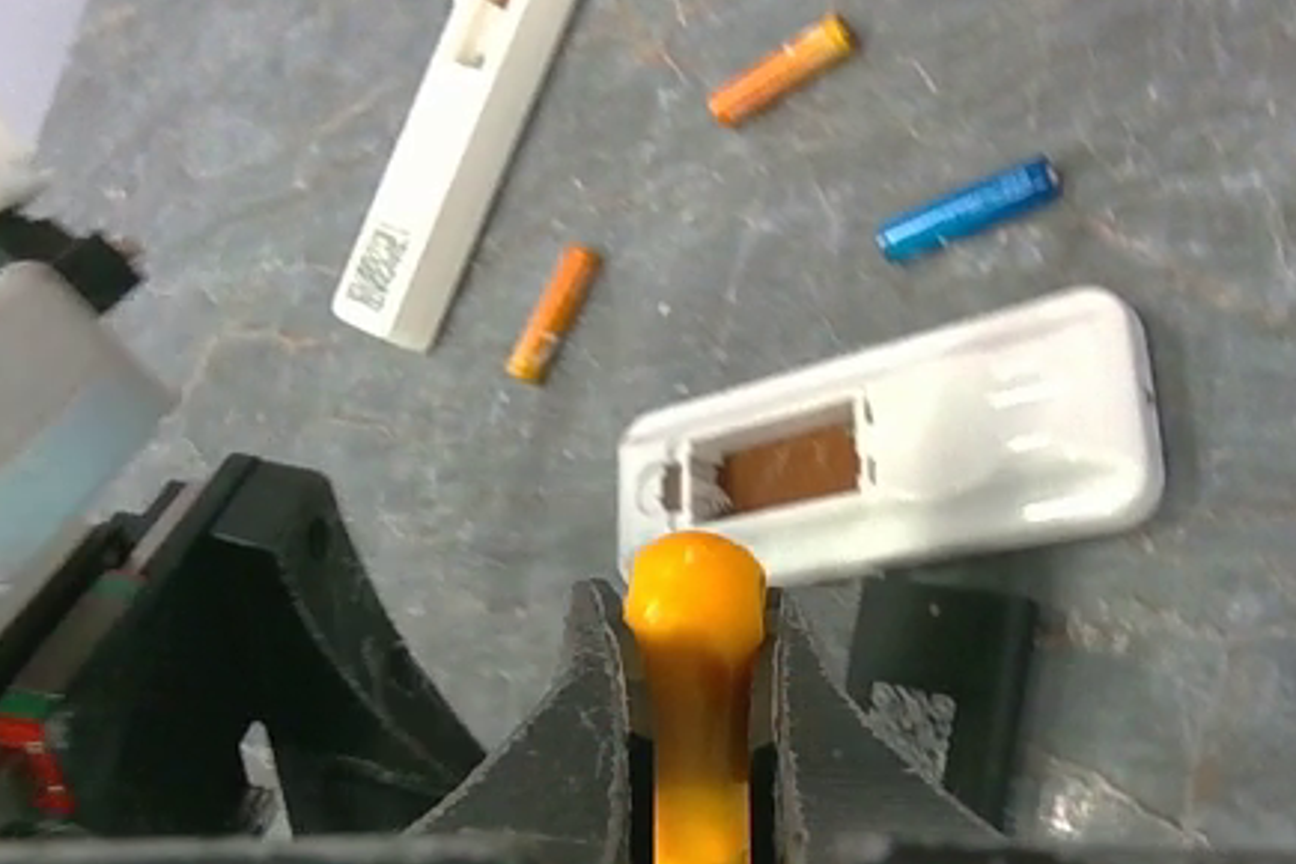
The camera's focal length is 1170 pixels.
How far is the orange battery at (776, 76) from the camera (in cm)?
31.2
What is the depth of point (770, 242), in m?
0.31
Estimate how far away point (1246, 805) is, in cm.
20.9
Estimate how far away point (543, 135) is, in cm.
37.6
